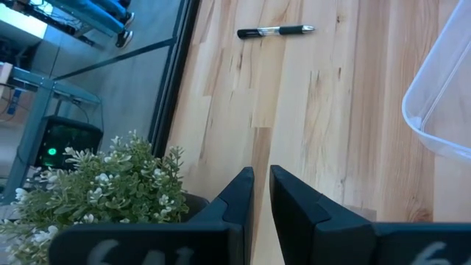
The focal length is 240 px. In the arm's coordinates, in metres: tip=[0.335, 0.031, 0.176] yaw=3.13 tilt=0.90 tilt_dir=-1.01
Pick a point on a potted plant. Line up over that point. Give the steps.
Potted plant: at (120, 188)
Spot straight below the gripper: (347, 205)
Gap right in the picture ≈ -0.158 m
Gap up in the picture ≈ 0.012 m
Picture right, in the arm's axes = (cos(yaw), sin(yaw)) = (cos(3.13), sin(3.13)) = (-1.000, 0.012)
Picture up, in the arm's axes = (-sin(yaw), cos(yaw)) = (-0.012, -1.000)
Move = gap right × picture right + gap up × picture up = -0.158 × (-1.000, 0.012) + 0.012 × (-0.012, -1.000) = (0.158, -0.014) m
New position = tip + move = (0.335, 0.031) + (0.158, -0.014) = (0.493, 0.017) m
Distance to move = √(0.158² + (-0.014)²) = 0.159 m
Lined up to begin with (within 0.02 m)? 0.159 ≥ 0.02, so no
